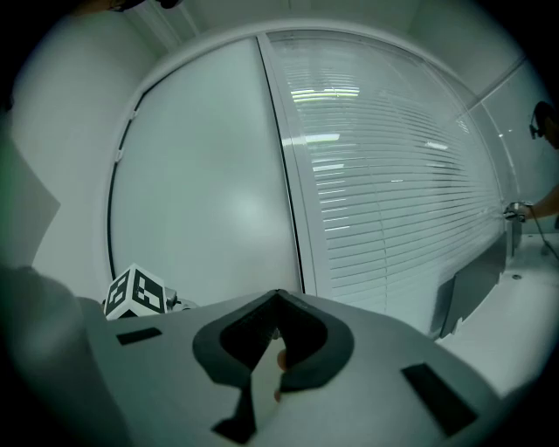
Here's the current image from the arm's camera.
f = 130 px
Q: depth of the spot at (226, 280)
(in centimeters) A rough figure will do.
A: 31 cm
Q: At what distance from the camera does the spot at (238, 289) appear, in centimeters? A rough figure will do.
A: 30 cm
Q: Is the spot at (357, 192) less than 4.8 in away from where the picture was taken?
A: no
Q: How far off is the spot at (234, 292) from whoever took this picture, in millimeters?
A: 305 mm
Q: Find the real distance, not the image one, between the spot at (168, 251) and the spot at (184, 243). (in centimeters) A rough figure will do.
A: 8 cm
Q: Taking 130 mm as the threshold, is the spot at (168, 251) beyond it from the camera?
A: yes
